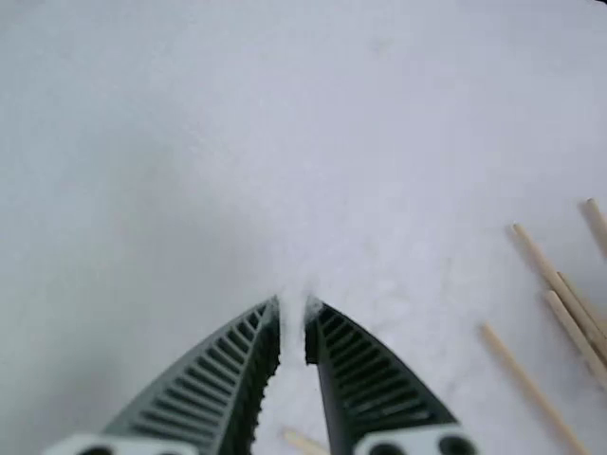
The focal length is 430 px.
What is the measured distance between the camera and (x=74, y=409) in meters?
0.194

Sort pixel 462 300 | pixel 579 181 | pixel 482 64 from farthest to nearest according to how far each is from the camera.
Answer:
pixel 482 64, pixel 579 181, pixel 462 300

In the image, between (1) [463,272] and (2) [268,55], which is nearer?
(1) [463,272]

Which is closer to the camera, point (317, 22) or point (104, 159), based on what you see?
point (104, 159)

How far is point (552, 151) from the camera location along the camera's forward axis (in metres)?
0.273

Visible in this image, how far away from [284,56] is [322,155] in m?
0.089

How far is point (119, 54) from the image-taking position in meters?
0.296

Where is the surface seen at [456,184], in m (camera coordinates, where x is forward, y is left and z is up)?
(0.259, -0.092, 0.026)

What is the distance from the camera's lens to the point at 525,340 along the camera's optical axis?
0.218 metres

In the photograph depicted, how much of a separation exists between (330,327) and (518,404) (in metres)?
0.140

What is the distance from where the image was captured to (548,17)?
336 millimetres

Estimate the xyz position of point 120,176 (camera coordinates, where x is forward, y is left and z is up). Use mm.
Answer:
(252, 107, 30)

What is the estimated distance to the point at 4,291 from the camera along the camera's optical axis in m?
0.217

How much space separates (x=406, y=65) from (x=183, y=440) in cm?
28.8

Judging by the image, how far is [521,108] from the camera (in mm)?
289

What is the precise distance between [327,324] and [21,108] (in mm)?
262

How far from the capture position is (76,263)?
226 mm

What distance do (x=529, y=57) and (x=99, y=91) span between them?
0.302 meters

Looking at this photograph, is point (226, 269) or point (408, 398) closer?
point (408, 398)

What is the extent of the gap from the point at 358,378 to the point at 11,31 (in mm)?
349

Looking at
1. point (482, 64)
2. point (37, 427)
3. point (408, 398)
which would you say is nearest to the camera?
point (408, 398)

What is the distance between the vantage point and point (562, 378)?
0.210m

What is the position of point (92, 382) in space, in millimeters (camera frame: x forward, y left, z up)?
(200, 98, -72)
